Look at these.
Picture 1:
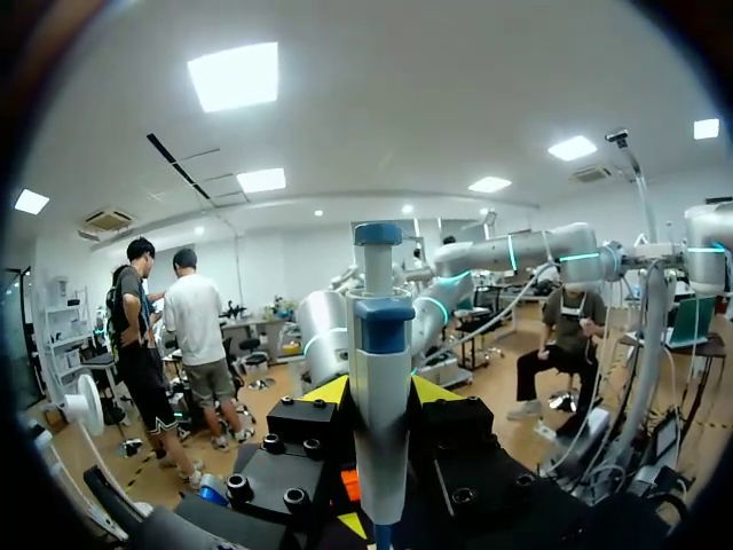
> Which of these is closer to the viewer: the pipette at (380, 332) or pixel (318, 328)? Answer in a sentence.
The pipette at (380, 332) is in front.
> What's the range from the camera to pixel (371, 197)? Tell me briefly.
Roughly 391 centimeters from the viewpoint.
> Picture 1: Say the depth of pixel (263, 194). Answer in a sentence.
It's 316 centimeters away.
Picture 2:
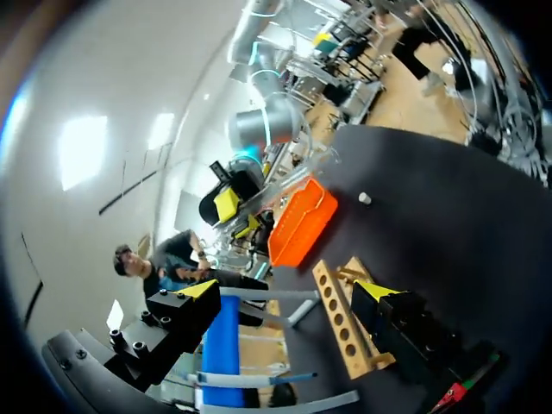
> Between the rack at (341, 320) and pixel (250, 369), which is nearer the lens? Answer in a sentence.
I'd say the rack at (341, 320).
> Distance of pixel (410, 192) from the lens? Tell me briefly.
30 centimeters from the camera.
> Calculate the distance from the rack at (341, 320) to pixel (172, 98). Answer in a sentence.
I get 346 centimeters.
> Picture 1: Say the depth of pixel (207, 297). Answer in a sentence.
Its depth is about 143 centimeters.
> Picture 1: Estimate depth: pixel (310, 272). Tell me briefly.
Looks like 505 centimeters.
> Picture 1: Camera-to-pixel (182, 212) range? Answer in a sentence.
It's roughly 278 centimeters from the lens.
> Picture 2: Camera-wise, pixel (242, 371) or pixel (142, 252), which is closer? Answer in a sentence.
Pixel (242, 371) is nearer.
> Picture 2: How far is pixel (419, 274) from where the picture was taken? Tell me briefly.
Approximately 23 centimeters.
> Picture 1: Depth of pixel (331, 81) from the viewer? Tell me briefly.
Roughly 125 centimeters from the viewpoint.
